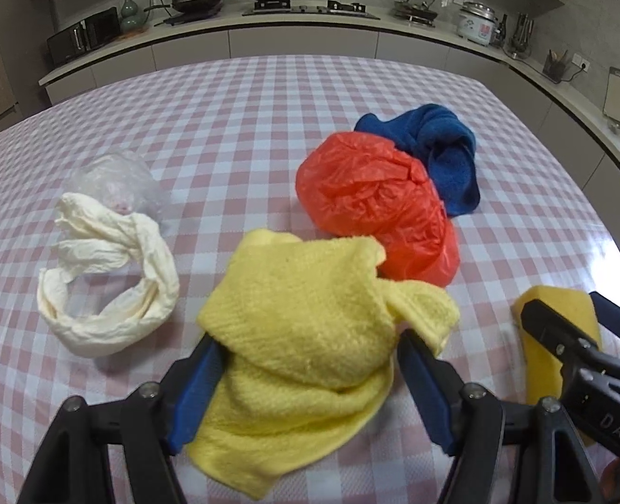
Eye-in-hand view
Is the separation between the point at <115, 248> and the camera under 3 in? Nope.
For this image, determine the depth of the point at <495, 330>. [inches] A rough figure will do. 5 in.
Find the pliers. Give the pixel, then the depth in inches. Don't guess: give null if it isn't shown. null
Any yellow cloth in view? Yep.
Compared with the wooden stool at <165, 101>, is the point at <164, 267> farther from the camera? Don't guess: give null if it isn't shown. null
